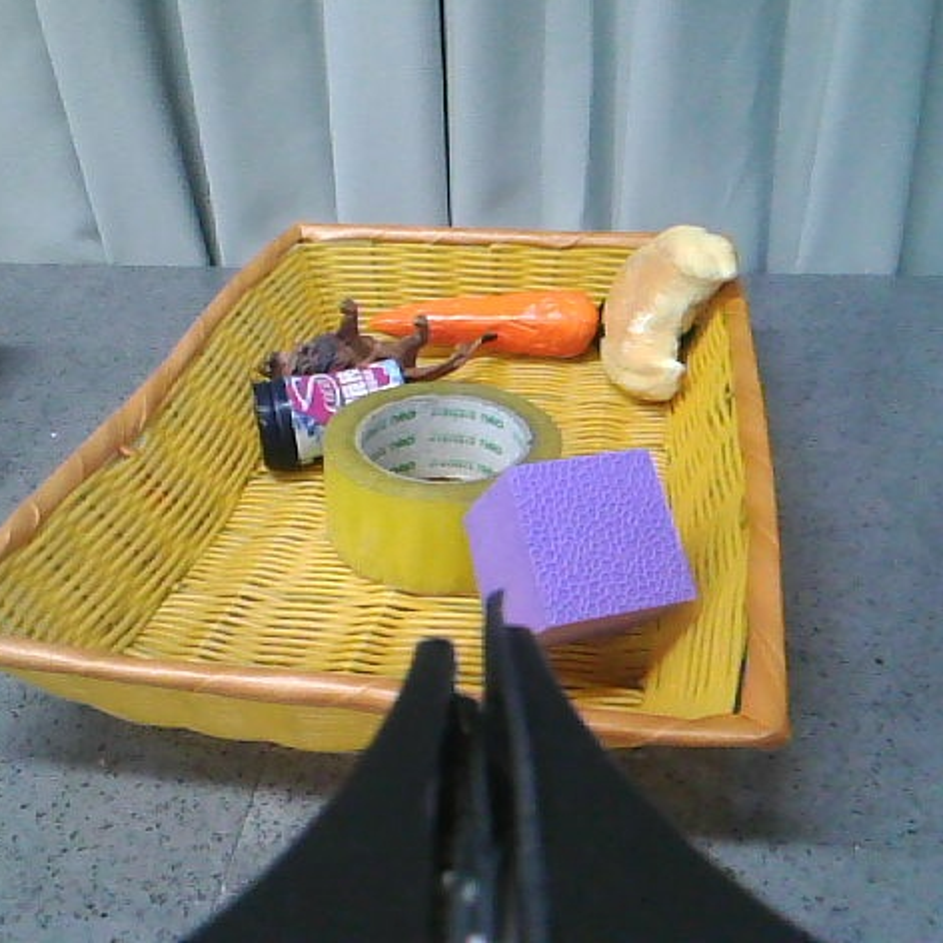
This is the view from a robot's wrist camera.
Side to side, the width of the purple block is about 82 millimeters.
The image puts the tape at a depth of 419 millimeters.
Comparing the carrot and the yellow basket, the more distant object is the carrot.
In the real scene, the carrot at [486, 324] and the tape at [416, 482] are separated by 209 millimeters, point to point.
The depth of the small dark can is 500 millimeters.
